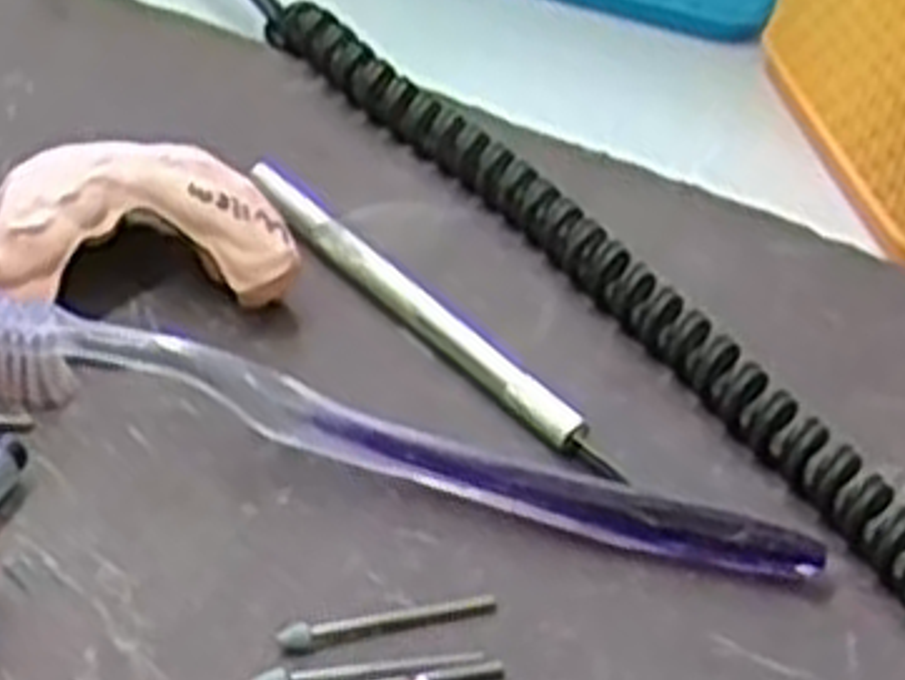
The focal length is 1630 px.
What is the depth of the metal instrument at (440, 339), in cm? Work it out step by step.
Opposite edges: (249, 174), (622, 478)
Real span ~ 10.6 cm
Span in the image = sqrt((622 - 249)**2 + (478 - 174)**2) = 481 px
Distance = focal length * real span / span in the image = 1630 * 10.6 / 481 = 35.9 cm
